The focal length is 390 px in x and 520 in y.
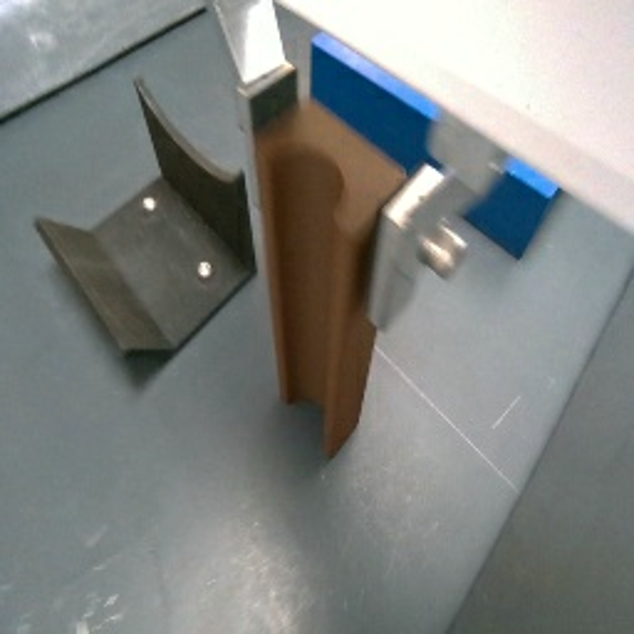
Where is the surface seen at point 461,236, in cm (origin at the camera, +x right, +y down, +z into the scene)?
(12.5, -5.0, 31.7)

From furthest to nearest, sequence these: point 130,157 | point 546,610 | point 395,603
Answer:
point 130,157, point 395,603, point 546,610

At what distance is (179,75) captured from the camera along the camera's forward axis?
416mm

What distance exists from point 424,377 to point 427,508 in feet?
0.214

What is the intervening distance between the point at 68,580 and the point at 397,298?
214 mm

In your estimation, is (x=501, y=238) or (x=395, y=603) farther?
(x=501, y=238)

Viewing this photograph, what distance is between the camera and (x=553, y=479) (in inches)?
8.48

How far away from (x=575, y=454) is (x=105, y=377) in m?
0.295

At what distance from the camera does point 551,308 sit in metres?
0.285

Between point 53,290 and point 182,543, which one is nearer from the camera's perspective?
point 182,543

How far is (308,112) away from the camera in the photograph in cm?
13.7

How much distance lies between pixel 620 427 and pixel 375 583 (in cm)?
15.1

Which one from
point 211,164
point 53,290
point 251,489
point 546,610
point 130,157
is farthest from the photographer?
point 130,157

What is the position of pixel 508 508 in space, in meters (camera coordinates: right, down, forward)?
(0.117, 0.085, 0.225)

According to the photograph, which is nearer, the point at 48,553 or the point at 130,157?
the point at 48,553

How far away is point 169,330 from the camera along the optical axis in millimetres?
270

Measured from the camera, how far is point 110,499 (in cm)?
22.8

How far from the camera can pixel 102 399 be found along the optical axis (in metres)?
0.255

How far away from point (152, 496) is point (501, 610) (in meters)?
0.193

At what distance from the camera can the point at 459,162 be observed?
0.328 ft

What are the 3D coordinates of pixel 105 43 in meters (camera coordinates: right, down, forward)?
(-0.223, -0.224, 0.418)

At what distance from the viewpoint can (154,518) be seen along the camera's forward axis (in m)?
0.223

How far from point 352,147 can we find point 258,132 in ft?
0.106
